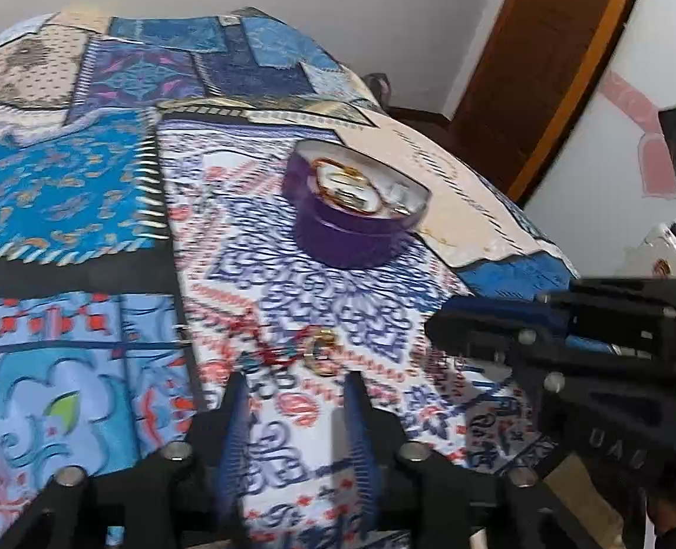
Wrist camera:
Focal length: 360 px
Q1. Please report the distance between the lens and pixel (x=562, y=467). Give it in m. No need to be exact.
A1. Maybe 0.12 m.

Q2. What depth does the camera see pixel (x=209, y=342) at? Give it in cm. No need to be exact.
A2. The camera is 15 cm from pixel (x=209, y=342).

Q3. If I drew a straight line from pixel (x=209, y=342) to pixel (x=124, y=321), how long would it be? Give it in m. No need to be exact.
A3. Looks like 0.04 m.

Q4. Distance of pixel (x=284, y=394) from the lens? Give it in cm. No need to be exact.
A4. 14 cm from the camera.

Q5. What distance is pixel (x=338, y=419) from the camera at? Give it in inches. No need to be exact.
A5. 5 in from the camera.

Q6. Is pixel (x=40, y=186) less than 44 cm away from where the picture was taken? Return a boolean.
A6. true

